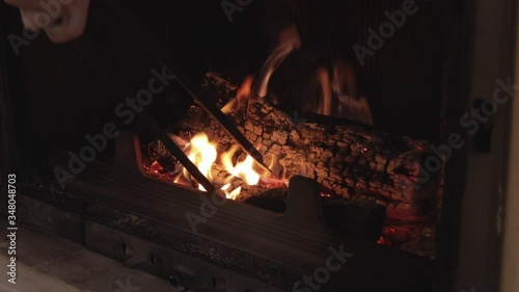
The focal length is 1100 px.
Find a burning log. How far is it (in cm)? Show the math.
Location: (325, 152)
Endpoints: (192, 108), (435, 191)
Apparent size = √((435 - 192)² + (191 - 108)²) = 257 px
Physical size ≈ 33.0 cm
Distance from the camera = focal length × physical size / apparent size = 1100 × 33.0 / 257 = 141.2 cm
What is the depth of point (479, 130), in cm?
105.2
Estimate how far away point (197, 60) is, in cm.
155.0
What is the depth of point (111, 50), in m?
1.492
